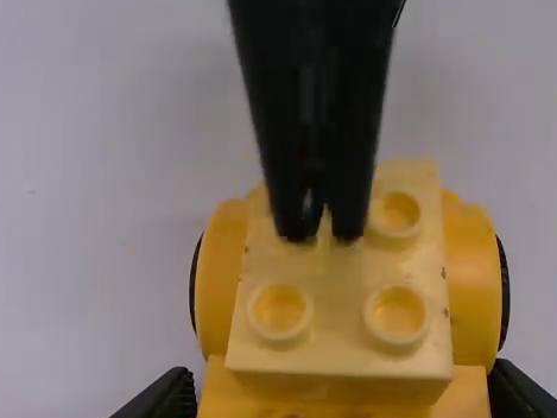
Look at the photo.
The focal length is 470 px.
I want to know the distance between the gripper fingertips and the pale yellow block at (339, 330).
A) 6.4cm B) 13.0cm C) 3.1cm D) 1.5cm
C) 3.1cm

